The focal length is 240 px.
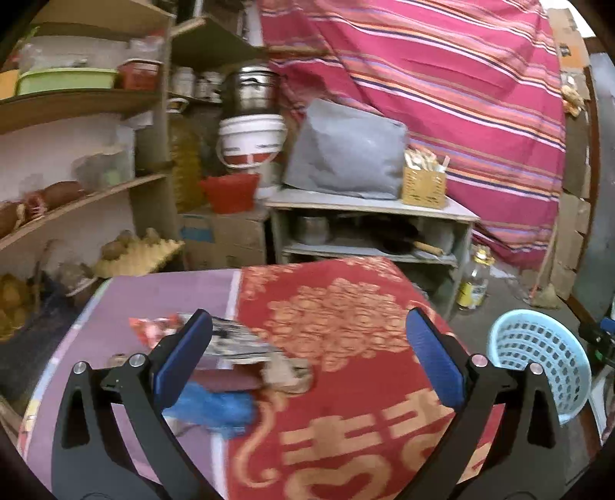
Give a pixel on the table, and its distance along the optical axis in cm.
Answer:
(365,385), 24.5 cm

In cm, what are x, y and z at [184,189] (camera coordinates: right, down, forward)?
(-50.7, -22.5, 86.3)

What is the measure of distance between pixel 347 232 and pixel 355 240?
0.087m

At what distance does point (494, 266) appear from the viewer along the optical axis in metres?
1.189

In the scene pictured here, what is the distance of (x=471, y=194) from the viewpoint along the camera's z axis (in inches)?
38.11

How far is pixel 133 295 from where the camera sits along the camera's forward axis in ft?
1.292

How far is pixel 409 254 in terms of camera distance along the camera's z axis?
2.756 feet

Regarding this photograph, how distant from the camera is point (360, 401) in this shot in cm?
22.4

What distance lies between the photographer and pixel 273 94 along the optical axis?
87.0cm

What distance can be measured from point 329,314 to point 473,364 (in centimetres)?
32.2

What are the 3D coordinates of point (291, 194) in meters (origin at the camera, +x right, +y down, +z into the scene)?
(-0.066, -0.200, 0.925)

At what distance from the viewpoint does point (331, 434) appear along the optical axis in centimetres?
18.6

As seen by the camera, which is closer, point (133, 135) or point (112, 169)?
point (112, 169)

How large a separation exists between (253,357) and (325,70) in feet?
3.798

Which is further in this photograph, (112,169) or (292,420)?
(112,169)

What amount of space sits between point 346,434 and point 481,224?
1.262 meters

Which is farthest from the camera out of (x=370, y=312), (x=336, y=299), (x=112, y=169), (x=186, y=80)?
(x=186, y=80)

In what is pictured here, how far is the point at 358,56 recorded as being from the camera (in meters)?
0.830
